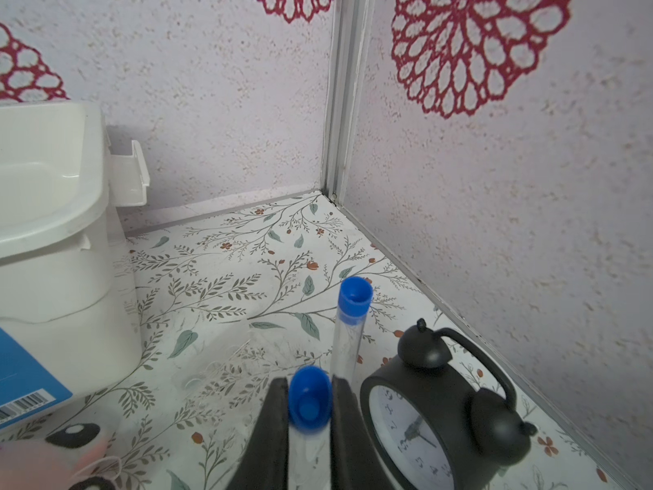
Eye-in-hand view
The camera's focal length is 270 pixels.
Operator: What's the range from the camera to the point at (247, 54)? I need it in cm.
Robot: 38.1 cm
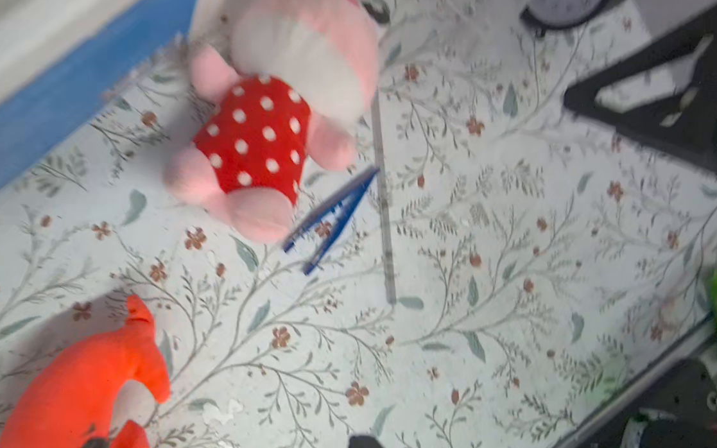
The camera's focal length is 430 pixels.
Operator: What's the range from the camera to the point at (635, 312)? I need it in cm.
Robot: 49.7 cm
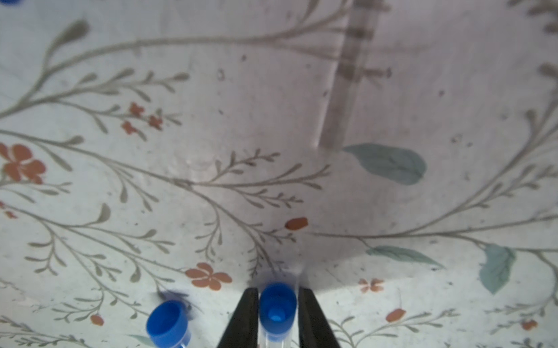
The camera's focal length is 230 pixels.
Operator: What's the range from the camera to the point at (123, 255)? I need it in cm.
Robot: 9.4 cm
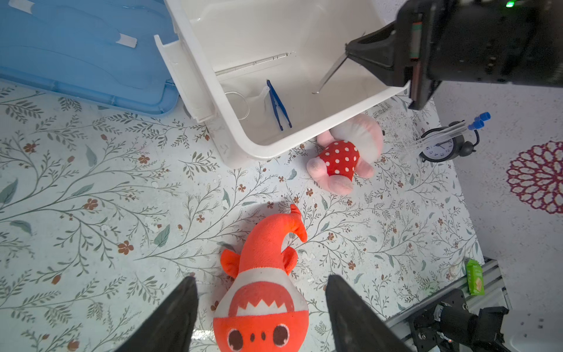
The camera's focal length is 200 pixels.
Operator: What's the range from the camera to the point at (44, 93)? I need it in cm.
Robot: 29.3 cm
